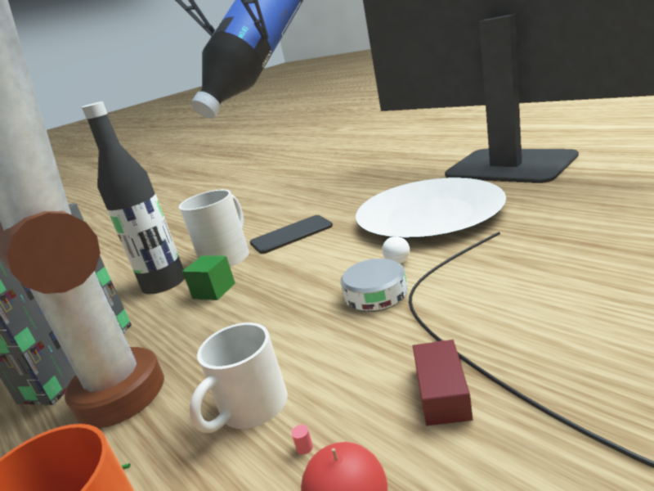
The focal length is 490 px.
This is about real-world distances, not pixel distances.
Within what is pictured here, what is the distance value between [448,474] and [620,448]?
130 mm

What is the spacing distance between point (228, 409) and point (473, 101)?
0.77m

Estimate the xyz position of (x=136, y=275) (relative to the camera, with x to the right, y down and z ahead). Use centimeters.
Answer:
(-30.9, 4.9, 78.9)

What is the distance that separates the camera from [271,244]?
0.86 m

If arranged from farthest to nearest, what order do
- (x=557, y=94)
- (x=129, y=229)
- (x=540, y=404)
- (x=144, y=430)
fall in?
(x=557, y=94), (x=129, y=229), (x=144, y=430), (x=540, y=404)

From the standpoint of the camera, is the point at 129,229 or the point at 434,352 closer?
the point at 434,352

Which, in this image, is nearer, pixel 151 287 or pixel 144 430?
pixel 144 430

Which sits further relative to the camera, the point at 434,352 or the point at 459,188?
the point at 459,188

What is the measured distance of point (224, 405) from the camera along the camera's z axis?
46.8 centimetres

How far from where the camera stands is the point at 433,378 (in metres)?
0.44

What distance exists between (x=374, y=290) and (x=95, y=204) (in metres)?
1.13

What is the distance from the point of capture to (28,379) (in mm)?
564

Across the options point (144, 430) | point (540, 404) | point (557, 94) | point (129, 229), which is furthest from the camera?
point (557, 94)

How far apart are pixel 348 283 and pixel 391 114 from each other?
1213 millimetres

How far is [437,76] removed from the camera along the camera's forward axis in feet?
3.26

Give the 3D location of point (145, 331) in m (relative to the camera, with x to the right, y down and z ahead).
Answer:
(-0.257, 0.122, 0.688)

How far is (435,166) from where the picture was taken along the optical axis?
107.9 centimetres

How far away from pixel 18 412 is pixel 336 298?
41.0 cm

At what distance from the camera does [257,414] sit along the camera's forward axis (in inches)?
18.48

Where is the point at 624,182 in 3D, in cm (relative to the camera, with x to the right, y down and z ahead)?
(48.9, -10.3, 79.6)

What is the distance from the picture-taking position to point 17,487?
346mm

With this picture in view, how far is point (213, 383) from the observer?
0.45 m

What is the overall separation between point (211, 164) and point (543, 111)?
1.01 meters
